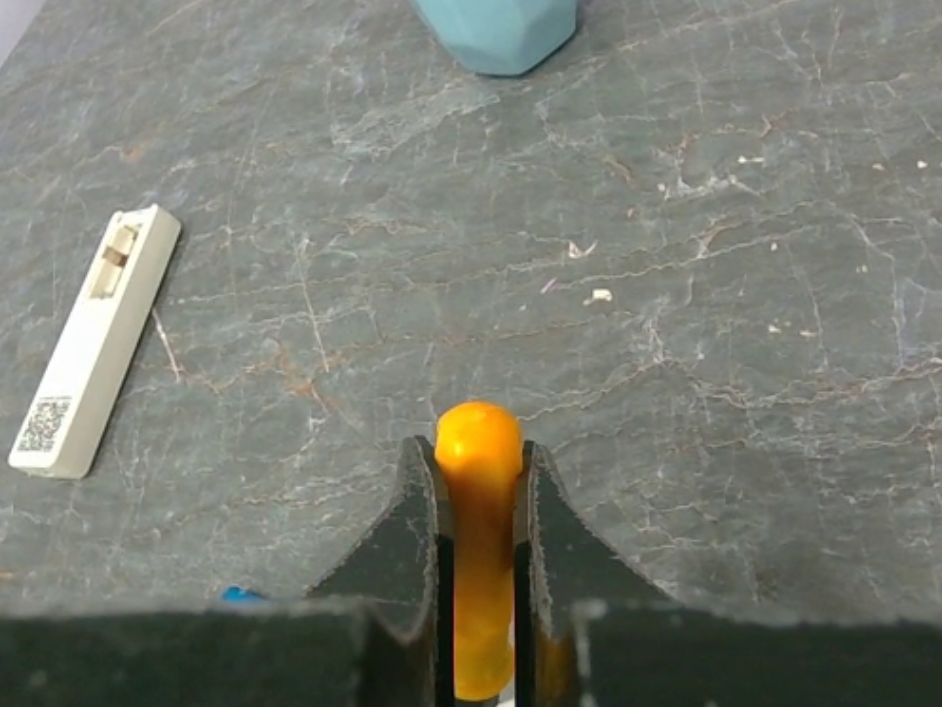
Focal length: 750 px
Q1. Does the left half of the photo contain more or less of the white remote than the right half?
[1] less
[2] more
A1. 2

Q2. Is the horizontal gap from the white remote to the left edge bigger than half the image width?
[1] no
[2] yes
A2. 1

